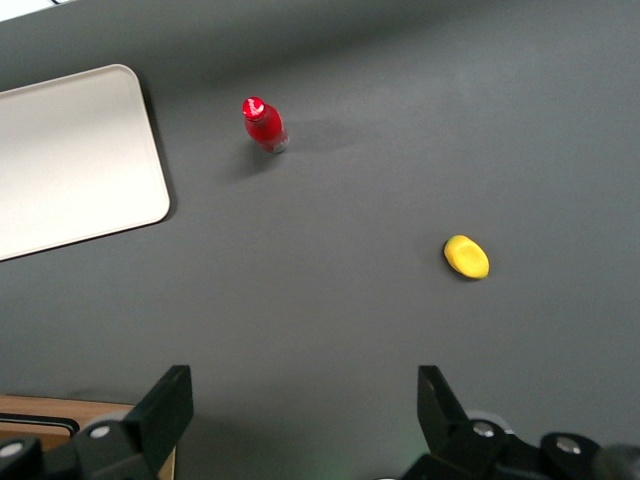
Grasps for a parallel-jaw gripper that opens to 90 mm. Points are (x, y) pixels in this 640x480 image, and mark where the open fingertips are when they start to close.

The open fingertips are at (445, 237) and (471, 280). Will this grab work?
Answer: Yes

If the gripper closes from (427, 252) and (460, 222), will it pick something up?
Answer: No

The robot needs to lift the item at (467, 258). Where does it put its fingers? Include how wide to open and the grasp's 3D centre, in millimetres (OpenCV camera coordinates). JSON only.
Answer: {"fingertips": [[449, 277], [477, 238]], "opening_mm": 83, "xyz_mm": [240, 30, 665]}

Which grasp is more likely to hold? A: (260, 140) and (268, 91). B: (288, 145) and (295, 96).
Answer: A

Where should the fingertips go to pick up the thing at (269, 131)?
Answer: [[252, 143], [265, 86]]

